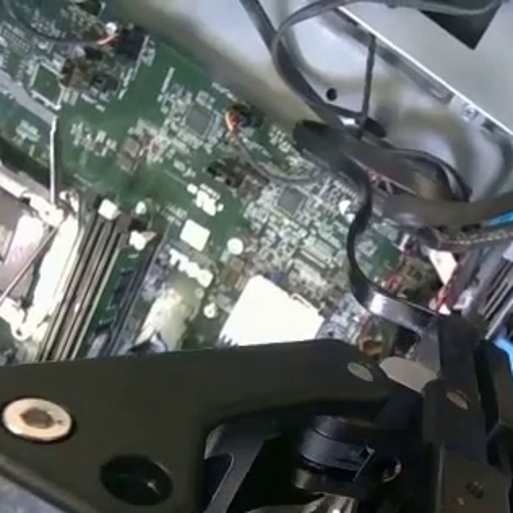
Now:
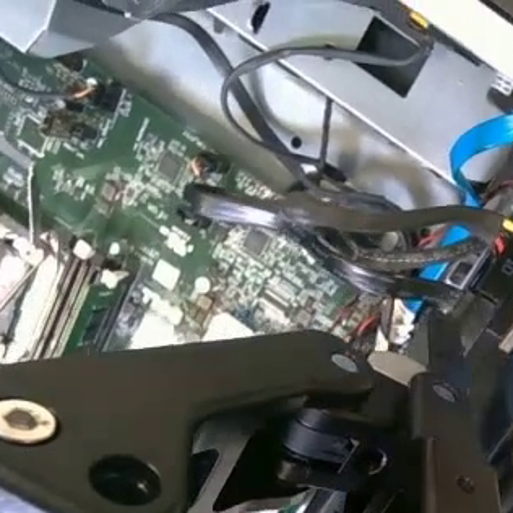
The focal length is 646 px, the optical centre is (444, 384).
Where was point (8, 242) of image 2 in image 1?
[25, 201]
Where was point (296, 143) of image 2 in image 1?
[331, 95]
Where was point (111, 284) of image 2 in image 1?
[139, 246]
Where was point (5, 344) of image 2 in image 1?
[25, 309]
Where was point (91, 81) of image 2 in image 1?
[111, 27]
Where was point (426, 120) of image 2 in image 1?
[493, 75]
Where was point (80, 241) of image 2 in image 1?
[105, 200]
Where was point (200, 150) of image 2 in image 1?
[231, 102]
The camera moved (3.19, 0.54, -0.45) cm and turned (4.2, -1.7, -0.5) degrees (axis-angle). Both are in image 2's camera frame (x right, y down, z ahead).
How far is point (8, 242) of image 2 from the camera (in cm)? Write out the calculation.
Same point in image 1: (25, 201)
Lens distortion: too large to triangulate
Depth by eye: about 36.0 cm
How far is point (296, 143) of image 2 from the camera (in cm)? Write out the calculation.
Same point in image 1: (331, 95)
Lens distortion: small
Without the rotation = (331, 95) rotated by (-4.2, 1.7, 0.5) degrees = (356, 150)
Parallax in x = 356 - 296 = 60 px
Pixels from centre = 356 - 444 = -88 px
Depth = (focal length * move right - pixels from centre * move ahead) / parallax = (646 * 3.19 - (-88) * (-0.45)) / 60 = (2060.74 - 39.6) / 60 = 2021.14 / 60 = 33.7 cm
